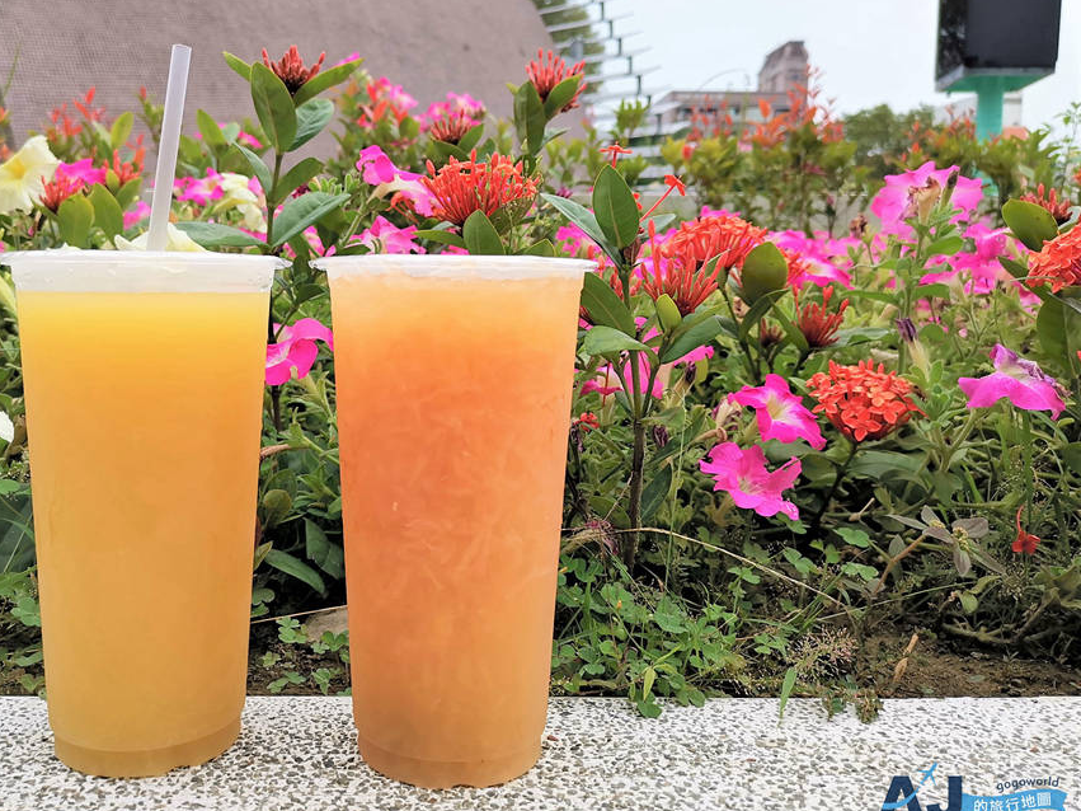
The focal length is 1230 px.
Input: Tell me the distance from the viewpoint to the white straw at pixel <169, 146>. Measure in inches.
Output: about 16.7 inches
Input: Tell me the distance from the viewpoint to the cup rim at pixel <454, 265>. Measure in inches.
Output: about 16.2 inches
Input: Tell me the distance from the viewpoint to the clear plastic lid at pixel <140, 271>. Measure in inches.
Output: about 16.2 inches
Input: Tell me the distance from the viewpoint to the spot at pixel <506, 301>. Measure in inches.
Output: about 16.4 inches
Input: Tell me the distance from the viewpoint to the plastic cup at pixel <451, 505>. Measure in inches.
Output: about 16.6 inches
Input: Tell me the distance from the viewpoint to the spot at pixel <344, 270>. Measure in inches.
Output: about 17.0 inches
